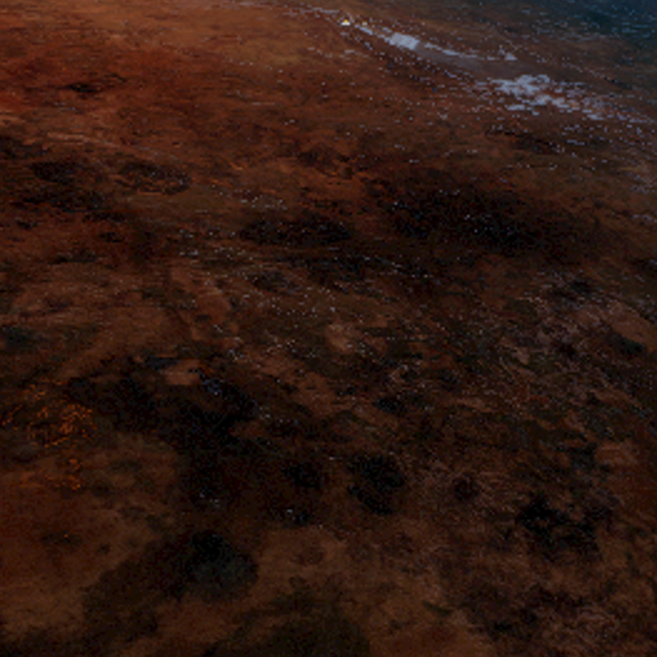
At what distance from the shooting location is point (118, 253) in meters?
1.98

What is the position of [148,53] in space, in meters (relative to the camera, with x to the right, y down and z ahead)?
(-0.74, -1.16, 3.53)

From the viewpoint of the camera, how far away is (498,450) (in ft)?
4.87

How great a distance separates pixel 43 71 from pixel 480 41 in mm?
3070

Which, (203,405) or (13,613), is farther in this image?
(203,405)

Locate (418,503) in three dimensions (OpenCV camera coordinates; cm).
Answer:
(15, 29, 131)

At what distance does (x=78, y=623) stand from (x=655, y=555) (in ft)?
2.95

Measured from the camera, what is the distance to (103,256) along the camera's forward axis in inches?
76.2

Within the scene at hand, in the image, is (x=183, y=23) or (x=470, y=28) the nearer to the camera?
(x=183, y=23)

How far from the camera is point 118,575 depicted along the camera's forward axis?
3.58 feet

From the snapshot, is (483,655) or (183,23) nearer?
(483,655)

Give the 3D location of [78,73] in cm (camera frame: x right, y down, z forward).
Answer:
(-93, -97, 321)

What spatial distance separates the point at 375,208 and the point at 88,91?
49.4 inches

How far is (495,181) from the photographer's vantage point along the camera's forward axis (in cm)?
276

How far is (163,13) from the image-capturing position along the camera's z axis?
4.10 meters

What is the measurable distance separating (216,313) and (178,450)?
0.46 metres

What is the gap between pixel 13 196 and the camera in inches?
84.7

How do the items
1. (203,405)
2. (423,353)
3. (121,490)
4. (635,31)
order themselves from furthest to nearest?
(635,31) > (423,353) > (203,405) > (121,490)

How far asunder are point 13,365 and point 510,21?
5579mm

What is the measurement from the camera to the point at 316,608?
109 centimetres

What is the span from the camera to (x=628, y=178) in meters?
2.96

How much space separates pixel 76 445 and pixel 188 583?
12.4 inches

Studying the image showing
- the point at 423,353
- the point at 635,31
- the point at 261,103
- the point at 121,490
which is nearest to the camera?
the point at 121,490
